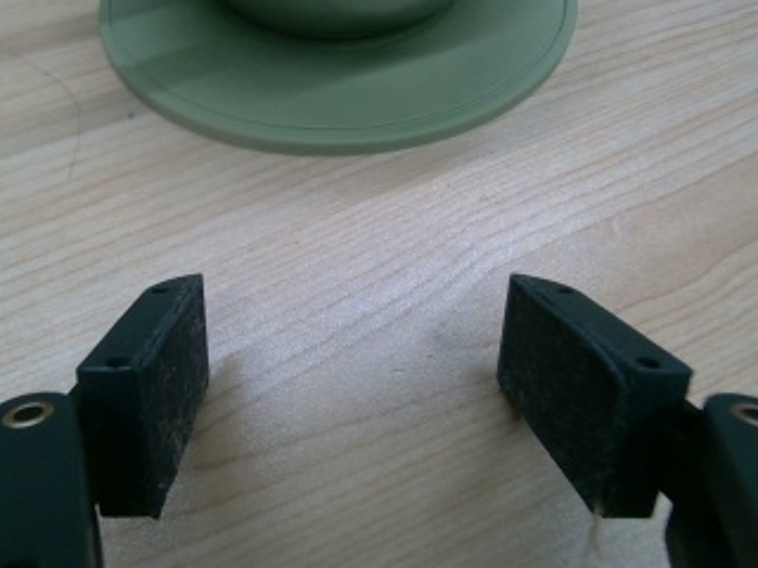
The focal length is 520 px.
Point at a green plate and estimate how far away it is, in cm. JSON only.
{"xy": [335, 100], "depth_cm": 14.7}
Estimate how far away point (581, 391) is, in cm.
7.1
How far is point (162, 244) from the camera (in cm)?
12.9
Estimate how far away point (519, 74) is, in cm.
15.0
